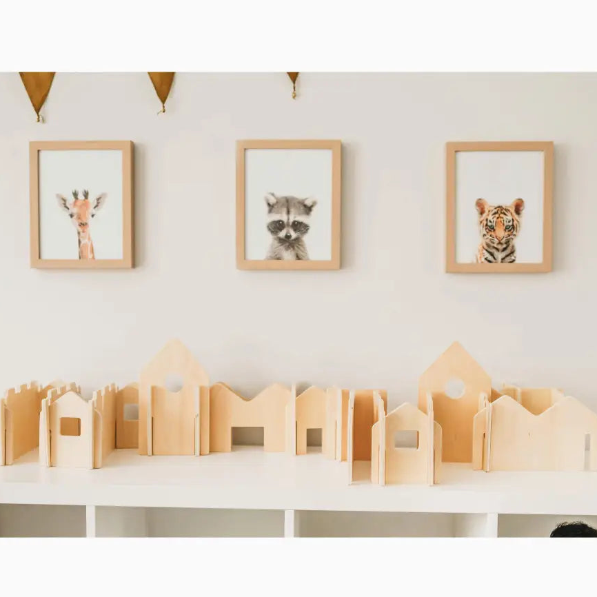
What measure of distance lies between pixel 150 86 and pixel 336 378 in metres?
0.84

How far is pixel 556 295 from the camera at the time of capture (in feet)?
5.19

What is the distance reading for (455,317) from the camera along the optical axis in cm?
159

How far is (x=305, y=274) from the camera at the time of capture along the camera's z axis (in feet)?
5.23

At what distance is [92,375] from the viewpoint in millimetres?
1616

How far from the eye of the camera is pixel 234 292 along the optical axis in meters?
1.60

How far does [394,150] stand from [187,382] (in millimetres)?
734

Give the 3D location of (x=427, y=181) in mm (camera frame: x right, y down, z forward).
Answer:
(309, -281, 1581)

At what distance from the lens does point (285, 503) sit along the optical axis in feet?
4.03

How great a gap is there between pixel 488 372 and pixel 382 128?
2.11ft

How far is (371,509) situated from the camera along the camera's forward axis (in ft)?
4.02

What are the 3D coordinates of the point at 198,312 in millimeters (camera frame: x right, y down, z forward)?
(-247, 35, 1603)

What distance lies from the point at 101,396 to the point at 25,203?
0.56m

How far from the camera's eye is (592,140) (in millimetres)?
1566

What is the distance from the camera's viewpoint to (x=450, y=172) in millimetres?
1559

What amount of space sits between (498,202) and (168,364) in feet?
2.83

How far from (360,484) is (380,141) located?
81cm

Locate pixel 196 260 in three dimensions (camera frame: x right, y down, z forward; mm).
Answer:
(-250, -92, 1600)
